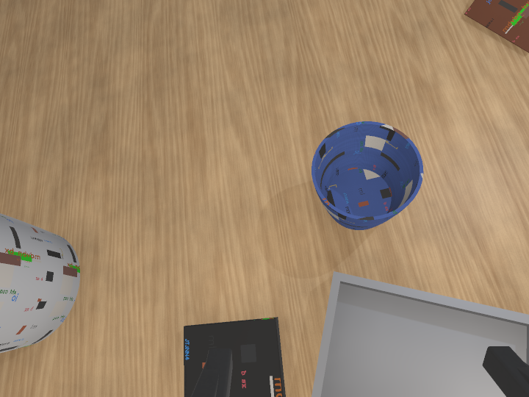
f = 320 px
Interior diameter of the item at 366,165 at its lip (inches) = 2.9
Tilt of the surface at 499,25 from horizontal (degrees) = 47
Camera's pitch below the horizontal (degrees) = 68
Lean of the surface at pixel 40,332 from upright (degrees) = 6
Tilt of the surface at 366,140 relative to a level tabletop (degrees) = 84
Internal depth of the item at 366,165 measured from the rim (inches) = 2.6
